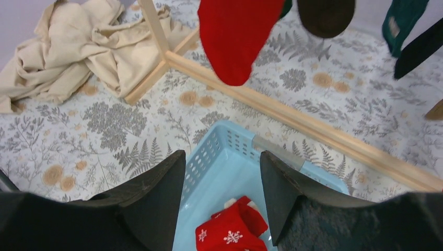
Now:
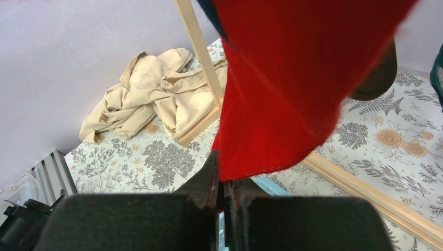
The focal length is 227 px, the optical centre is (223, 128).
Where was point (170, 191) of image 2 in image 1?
[124, 151]
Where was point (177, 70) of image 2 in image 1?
[109, 23]
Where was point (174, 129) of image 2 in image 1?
[118, 88]
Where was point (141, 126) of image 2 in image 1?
[74, 88]
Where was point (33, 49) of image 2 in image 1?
out of view
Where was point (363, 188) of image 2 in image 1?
[307, 121]
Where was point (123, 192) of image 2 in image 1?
[67, 162]
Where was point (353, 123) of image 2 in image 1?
[293, 69]
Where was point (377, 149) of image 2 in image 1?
[314, 90]
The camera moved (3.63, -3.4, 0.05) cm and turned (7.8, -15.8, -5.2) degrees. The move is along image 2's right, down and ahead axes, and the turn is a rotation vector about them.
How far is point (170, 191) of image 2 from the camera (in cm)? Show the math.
In image 1: (124, 151)
Lens distortion: small
Corrected for the turn = (124, 151) rotated by (-7.8, 15.8, 5.2) degrees = (188, 174)
Disparity in x = 188 - 170 = 18 px
Pixels from centre = 188 - 223 = -35 px
Depth = (focal length * move right - pixels from centre * move ahead) / disparity = (227 * 3.63 - (-35) * 0.05) / 18 = (824.01 - (-1.75)) / 18 = 825.76 / 18 = 45.9 cm
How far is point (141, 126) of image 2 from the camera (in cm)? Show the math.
In image 1: (74, 88)
Lens distortion: small
Corrected for the turn = (74, 88) rotated by (-7.8, 15.8, 5.2) degrees = (155, 113)
Disparity in x = 155 - 141 = 14 px
Pixels from centre = 155 - 223 = -68 px
Depth = (focal length * move right - pixels from centre * move ahead) / disparity = (227 * 3.63 - (-68) * 0.05) / 14 = (824.01 - (-3.4)) / 14 = 827.41 / 14 = 59.1 cm
